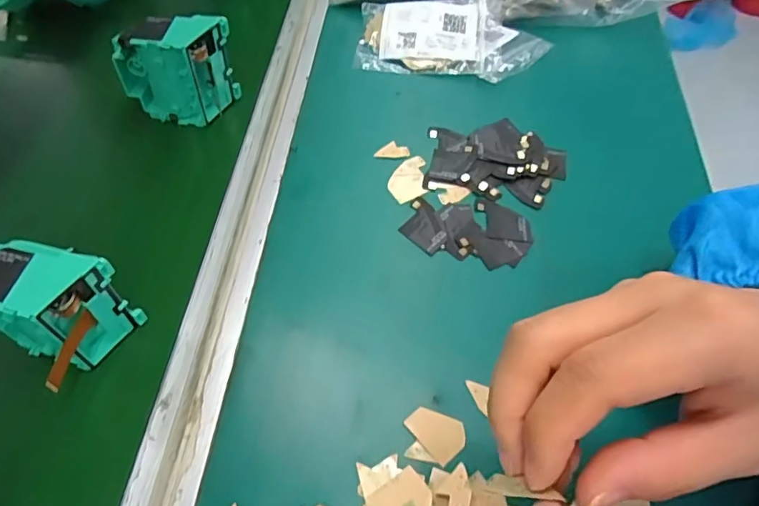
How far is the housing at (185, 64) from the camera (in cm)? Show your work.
Opposite edges: (115, 70), (232, 70)
True span ≈ 9.0 cm
Apparent span = 232 - 115 = 117 px
Focal length ≈ 510 px
Depth = focal length × true span / apparent span = 510 × 9.0 / 117 = 39.2 cm
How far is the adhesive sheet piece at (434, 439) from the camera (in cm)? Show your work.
Opposite edges: (416, 408), (457, 454)
True span ≈ 3.3 cm
Apparent span = √((457 - 416)² + (454 - 408)²) = 62 px
Depth = focal length × true span / apparent span = 510 × 3.3 / 62 = 27.1 cm
